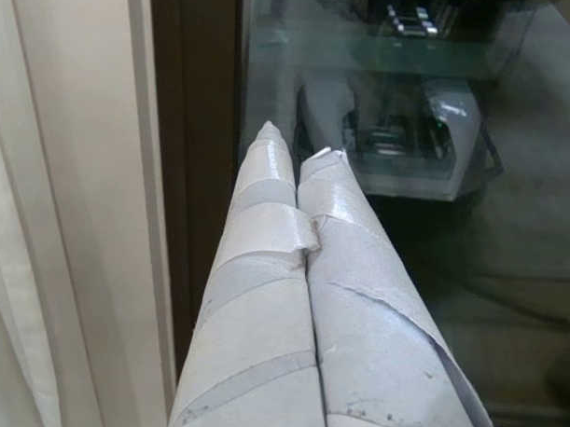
depth gap the spot at pixel (46, 425) vs the spot at pixel (104, 61) - 213 mm
lens-to-spot at pixel (436, 298) distance - 1043 mm
the spot at pixel (49, 402) distance from lens - 814 mm
